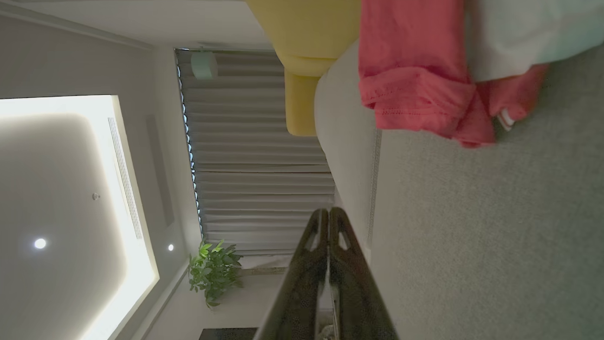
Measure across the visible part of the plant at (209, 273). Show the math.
True span ≈ 59.2 cm
Opposite edges: (189, 274), (237, 273)
Span in the image = sqrt((237 - 189)^2 + (274 - 273)^2) = 48 px
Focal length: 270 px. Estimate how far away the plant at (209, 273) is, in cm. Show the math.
Depth = focal length * true span / span in the image = 270 * 59.2 / 48 = 333.0 cm
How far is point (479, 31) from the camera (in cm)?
12.6
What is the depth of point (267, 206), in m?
3.959
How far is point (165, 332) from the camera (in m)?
2.846
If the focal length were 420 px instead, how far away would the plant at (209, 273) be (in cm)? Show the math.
Depth = focal length * true span / span in the image = 420 * 59.2 / 48 = 518.0 cm
